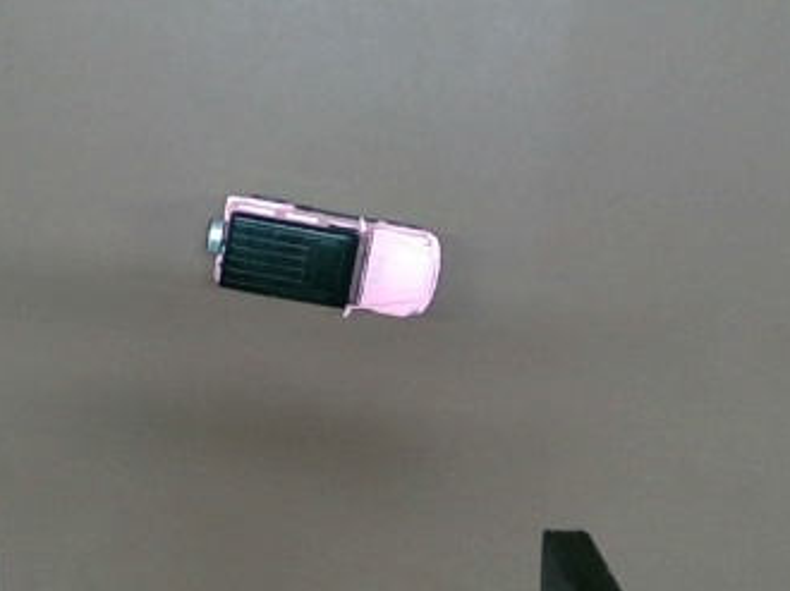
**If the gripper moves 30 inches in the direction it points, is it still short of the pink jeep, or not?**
No

